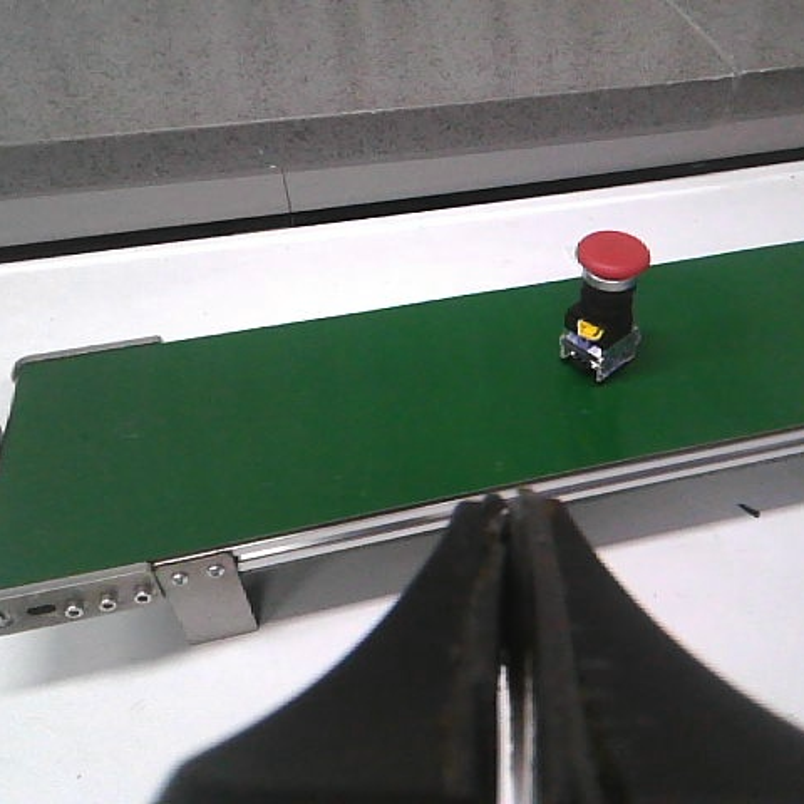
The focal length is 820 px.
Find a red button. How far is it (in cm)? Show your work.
Position in the image: (612, 255)
Edges: (577, 256), (649, 256)
Span in pixels = 649 - 577 = 72 px
Physical span: about 3.6 cm
Depth = focal length * physical span / span in pixels = 820 * 3.6 / 72 = 41.0 cm
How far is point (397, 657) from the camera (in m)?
0.075
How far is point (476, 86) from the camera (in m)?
0.645
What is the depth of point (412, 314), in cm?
49.2
